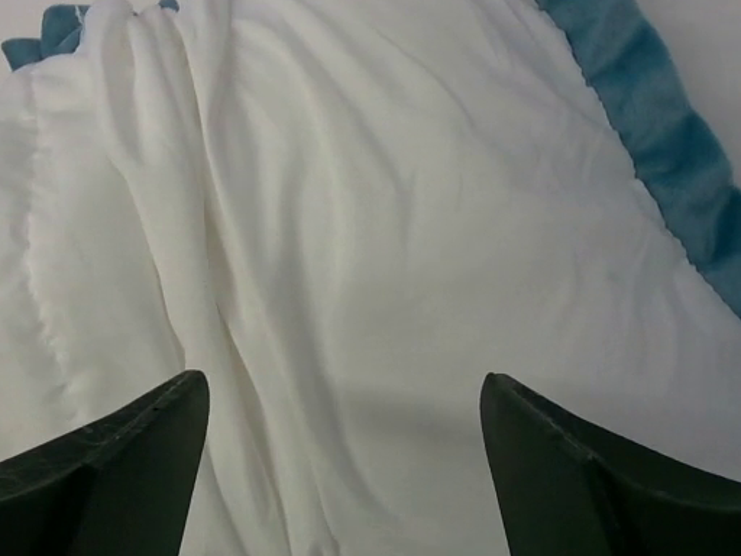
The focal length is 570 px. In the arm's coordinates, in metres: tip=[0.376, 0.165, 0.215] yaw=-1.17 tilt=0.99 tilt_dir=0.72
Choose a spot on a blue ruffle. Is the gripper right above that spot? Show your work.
Blue ruffle: pixel (695, 174)
Spot straight below the gripper: (419, 363)
Error right in the image ≈ 0.100 m
Error up in the image ≈ 0.080 m
Image right, in the arm's axes = (cos(yaw), sin(yaw)) = (cos(-1.17), sin(-1.17)) = (0.390, -0.921)
Image up, in the arm's axes = (-sin(yaw), cos(yaw)) = (0.921, 0.390)
Move = error right · image right + error up · image up = 0.100 · (0.390, -0.921) + 0.080 · (0.921, 0.390) = (0.113, -0.061) m
Target = tip + move = (0.376, 0.165) + (0.113, -0.061) = (0.489, 0.104) m
Length of the move = √(0.113² + (-0.061)²) = 0.128 m
Lined up (within 0.02 m)? 0.128 ≥ 0.02, so no
